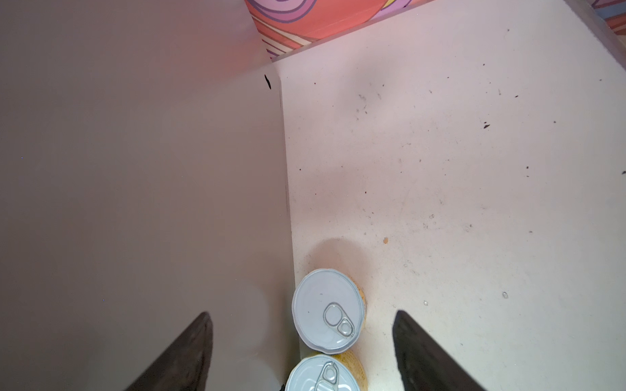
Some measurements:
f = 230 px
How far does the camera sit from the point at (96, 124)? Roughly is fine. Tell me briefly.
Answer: About 95 millimetres.
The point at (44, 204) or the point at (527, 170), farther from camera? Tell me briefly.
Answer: The point at (527, 170), by depth.
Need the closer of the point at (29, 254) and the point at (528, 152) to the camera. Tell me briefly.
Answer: Going with the point at (29, 254).
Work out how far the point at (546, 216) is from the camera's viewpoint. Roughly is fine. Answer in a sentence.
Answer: Its depth is about 271 millimetres.
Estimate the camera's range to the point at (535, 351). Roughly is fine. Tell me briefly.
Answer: 237 millimetres.
